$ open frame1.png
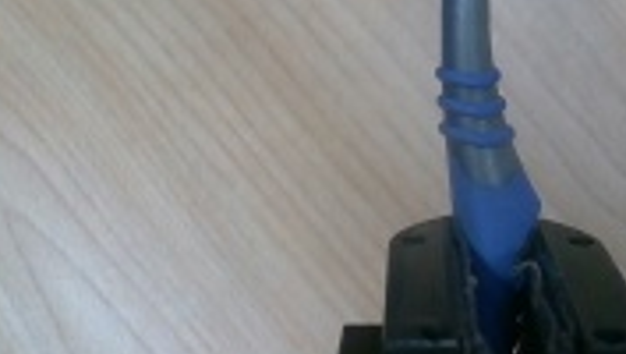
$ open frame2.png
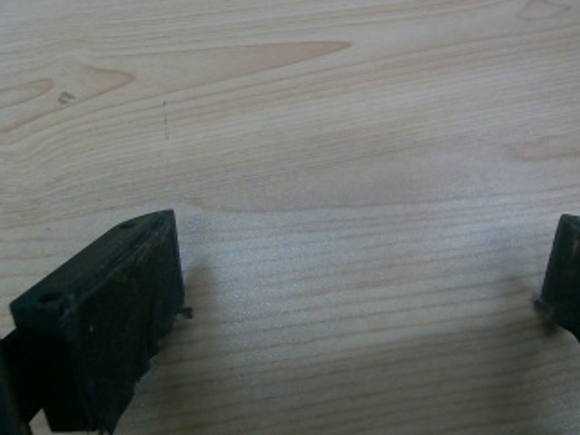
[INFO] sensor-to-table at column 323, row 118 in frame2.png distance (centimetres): 12.1
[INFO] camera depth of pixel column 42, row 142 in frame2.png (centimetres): 12.4
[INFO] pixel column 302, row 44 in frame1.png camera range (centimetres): 20.6
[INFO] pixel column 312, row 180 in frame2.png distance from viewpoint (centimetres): 11.2
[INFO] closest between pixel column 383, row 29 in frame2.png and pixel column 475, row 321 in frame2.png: pixel column 475, row 321 in frame2.png
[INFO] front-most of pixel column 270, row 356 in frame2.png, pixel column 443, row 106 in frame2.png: pixel column 270, row 356 in frame2.png
